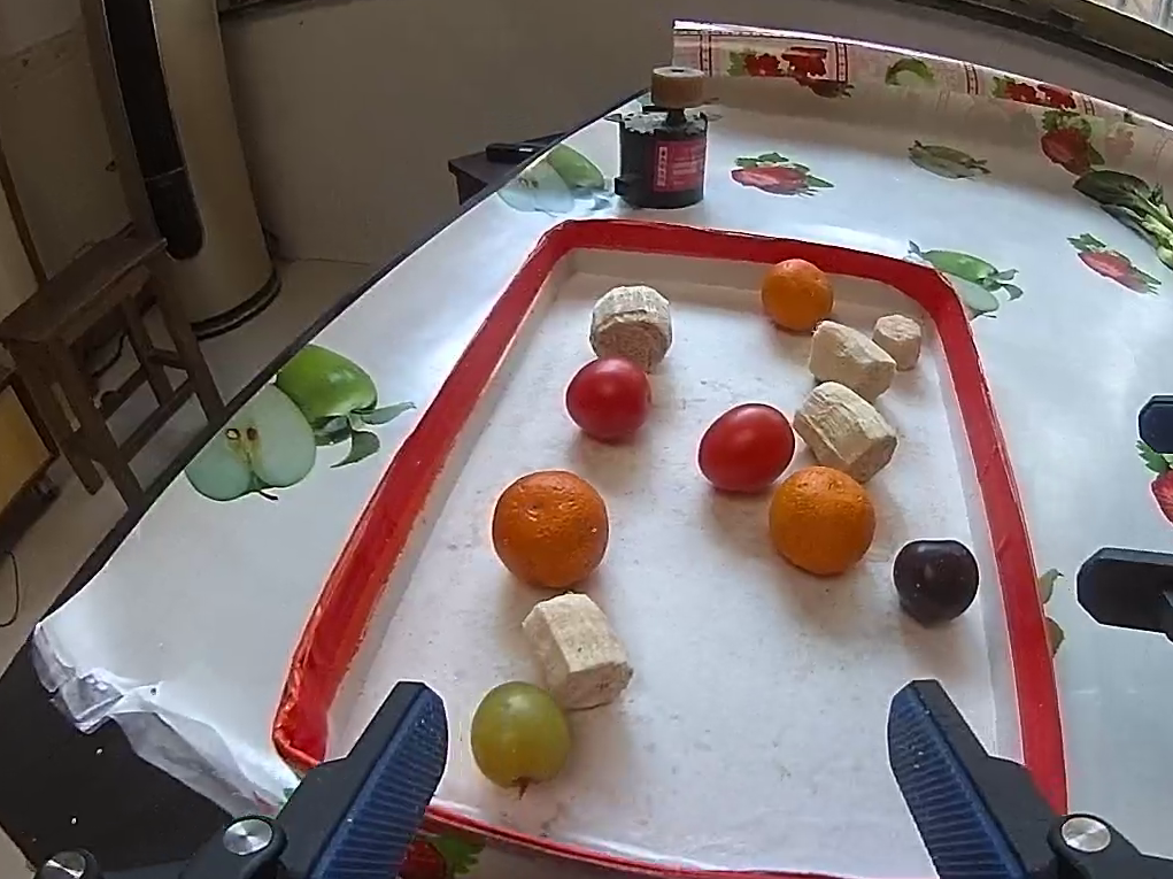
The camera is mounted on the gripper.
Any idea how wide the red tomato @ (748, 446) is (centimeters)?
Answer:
Roughly 3 cm
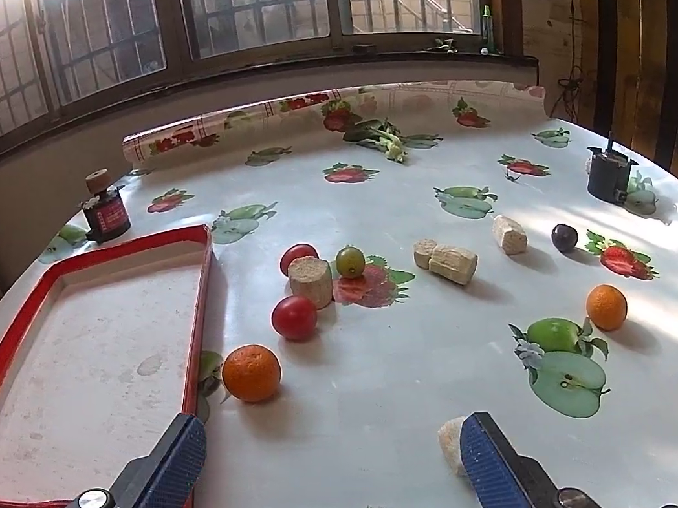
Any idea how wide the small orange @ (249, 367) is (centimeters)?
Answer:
Roughly 4 cm
